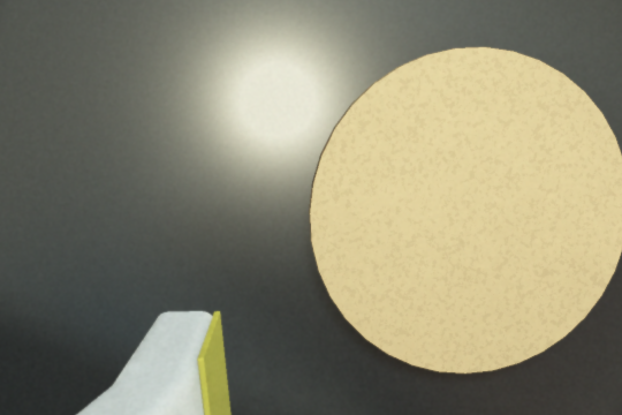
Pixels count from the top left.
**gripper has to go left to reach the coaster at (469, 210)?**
Nope.

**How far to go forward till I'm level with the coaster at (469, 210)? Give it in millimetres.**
76 mm.

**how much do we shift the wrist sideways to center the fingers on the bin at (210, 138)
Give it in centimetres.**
5.1 cm left.

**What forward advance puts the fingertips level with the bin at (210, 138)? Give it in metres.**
0.074 m.

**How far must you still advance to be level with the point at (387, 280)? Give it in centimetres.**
6.9 cm.

